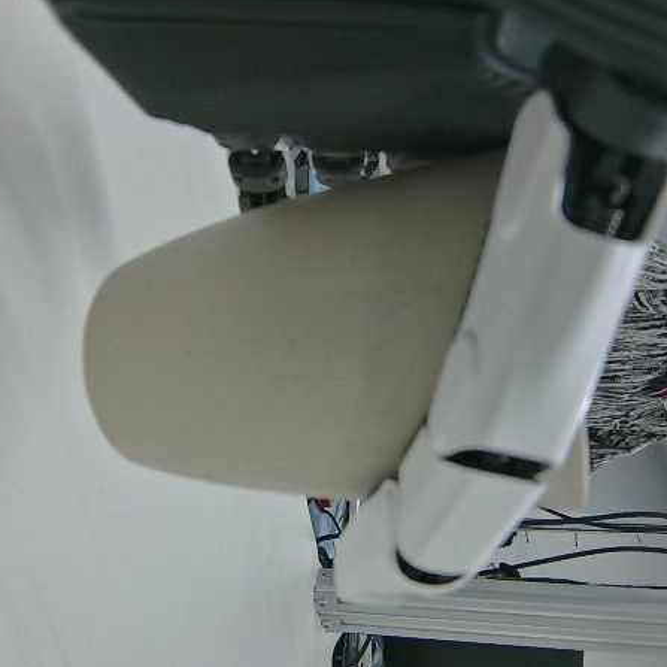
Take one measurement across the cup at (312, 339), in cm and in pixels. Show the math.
True span: about 5.5 cm
Opposite edges: (279, 205), (352, 497)
Apparent span = sqrt((352 - 279)^2 + (497 - 205)^2) = 301 px
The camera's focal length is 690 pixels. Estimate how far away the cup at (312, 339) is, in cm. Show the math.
Distance from the camera = focal length * true span / apparent span = 690 * 5.5 / 301 = 12.6 cm
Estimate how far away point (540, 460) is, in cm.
9.1
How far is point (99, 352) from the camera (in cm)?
14.0
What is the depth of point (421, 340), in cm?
10.7
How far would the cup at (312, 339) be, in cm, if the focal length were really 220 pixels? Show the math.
Distance from the camera = focal length * true span / apparent span = 220 * 5.5 / 301 = 4.0 cm
